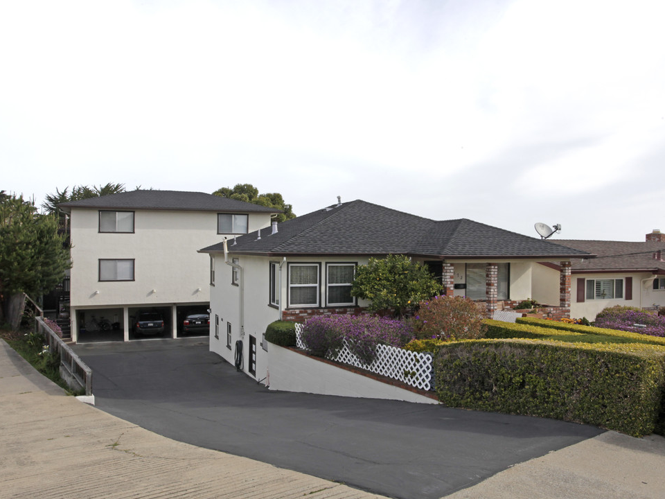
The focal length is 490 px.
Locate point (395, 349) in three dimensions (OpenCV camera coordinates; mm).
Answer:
(1407, 2249, 11123)

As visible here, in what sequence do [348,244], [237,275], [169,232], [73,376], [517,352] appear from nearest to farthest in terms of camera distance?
[517,352], [73,376], [348,244], [237,275], [169,232]

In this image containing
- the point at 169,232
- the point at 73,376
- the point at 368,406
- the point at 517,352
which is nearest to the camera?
the point at 517,352

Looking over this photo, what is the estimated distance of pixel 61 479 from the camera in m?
5.82

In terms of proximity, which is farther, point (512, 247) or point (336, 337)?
point (512, 247)

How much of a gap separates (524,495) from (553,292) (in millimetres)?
19983

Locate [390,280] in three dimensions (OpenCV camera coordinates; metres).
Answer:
(1.83, 0.98, 15.66)

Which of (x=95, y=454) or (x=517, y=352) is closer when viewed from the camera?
(x=95, y=454)

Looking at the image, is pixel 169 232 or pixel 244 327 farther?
pixel 169 232

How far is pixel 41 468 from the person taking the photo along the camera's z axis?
6.38 m

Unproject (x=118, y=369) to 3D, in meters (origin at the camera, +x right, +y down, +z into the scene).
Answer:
(-9.04, 5.09, 20.84)

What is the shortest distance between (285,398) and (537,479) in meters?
8.53

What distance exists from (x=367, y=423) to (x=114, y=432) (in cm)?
429

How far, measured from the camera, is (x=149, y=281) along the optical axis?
1111 inches

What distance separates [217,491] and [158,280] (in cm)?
2492

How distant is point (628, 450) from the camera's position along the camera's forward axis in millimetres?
6304

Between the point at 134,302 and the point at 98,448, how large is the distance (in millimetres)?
22115

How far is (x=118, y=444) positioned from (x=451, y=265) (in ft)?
38.0

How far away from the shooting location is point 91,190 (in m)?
50.3

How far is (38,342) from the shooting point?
17451mm

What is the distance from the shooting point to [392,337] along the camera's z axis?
12.4 meters

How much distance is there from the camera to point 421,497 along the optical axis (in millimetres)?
4883

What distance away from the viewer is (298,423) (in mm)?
8909
